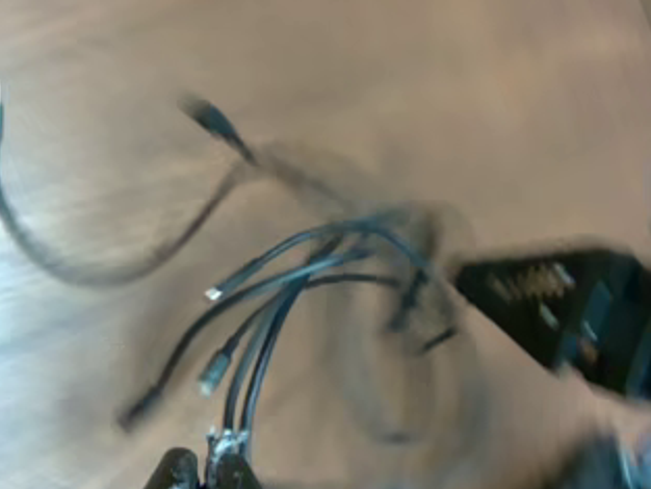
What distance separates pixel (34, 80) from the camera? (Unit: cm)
40.1 centimeters

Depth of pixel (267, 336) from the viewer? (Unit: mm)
477 millimeters

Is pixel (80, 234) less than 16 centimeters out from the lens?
no

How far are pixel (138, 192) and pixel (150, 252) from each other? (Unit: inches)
1.6 inches

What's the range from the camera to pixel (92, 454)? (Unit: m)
0.385 meters

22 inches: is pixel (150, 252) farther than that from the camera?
no

